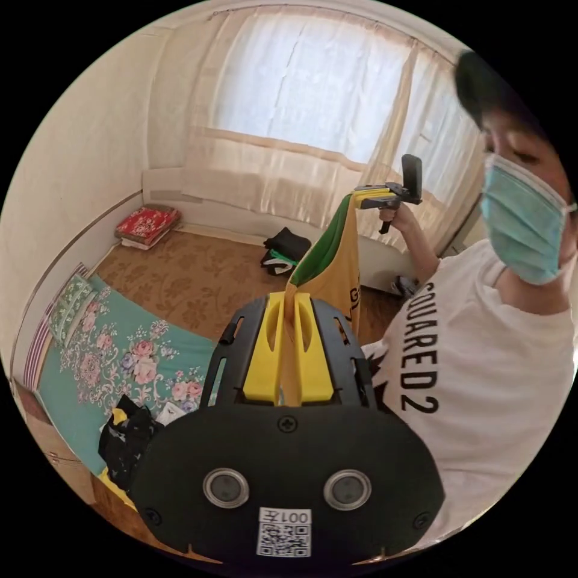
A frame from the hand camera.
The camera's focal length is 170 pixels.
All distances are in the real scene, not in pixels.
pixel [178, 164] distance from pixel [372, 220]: 1931 mm.
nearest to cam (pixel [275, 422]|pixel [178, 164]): Pixel [275, 422].
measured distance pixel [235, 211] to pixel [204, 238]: 383 mm.
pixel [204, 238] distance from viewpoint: 1389 mm.
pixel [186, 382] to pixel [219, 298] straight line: 552 mm.
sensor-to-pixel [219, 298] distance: 1036 mm.
